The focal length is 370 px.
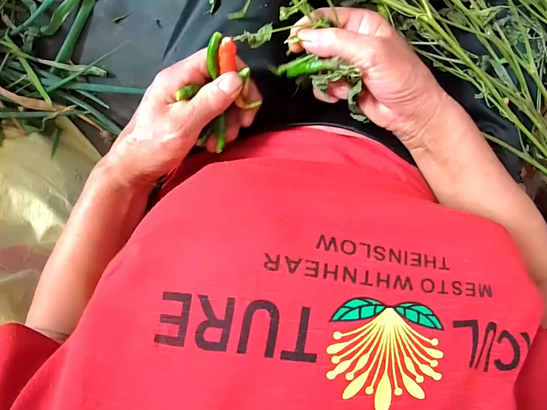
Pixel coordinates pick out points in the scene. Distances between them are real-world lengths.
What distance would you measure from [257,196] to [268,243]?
0.089 ft

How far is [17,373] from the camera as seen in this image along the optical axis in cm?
17.9

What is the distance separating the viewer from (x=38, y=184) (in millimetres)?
590

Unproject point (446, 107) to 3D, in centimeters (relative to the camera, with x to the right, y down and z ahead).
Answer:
(12.5, -6.6, 23.7)

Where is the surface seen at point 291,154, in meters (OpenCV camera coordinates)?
(0.013, -0.036, 0.262)

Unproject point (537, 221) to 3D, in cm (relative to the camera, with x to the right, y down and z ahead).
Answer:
(21.7, 2.1, 24.8)

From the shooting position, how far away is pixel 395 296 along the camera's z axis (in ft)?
0.57

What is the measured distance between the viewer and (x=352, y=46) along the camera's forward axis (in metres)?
0.22

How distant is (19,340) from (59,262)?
0.08 meters

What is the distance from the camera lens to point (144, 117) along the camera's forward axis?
23.7cm

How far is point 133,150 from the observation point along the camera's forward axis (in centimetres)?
24.2

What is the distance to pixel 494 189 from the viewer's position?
24.8cm

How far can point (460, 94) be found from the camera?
0.943 ft

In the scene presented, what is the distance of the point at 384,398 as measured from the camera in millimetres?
142

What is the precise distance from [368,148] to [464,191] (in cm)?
8.4
